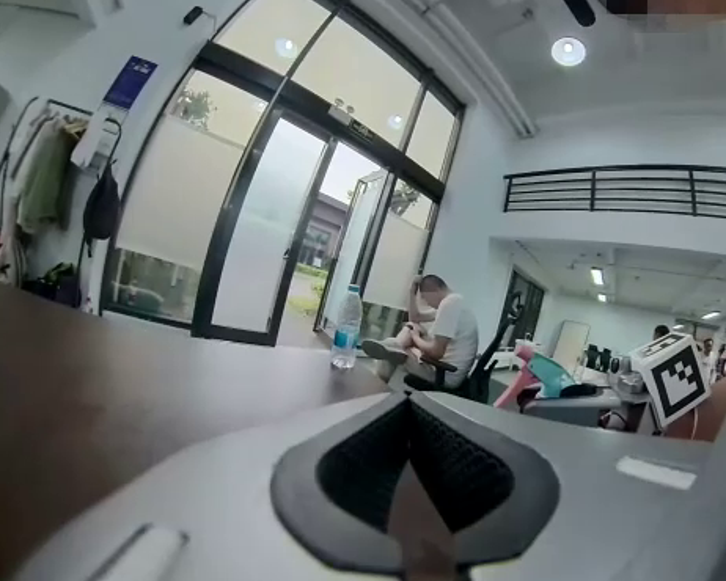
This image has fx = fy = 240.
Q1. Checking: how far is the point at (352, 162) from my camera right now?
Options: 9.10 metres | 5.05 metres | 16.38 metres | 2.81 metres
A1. 2.81 metres

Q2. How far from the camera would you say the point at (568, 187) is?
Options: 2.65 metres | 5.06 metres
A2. 2.65 metres

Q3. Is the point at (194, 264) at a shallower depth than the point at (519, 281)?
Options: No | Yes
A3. Yes

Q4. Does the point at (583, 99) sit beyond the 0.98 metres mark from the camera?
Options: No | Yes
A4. Yes

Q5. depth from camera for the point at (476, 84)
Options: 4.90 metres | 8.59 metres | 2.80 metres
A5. 2.80 metres

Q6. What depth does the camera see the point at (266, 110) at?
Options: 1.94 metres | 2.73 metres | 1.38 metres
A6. 1.94 metres

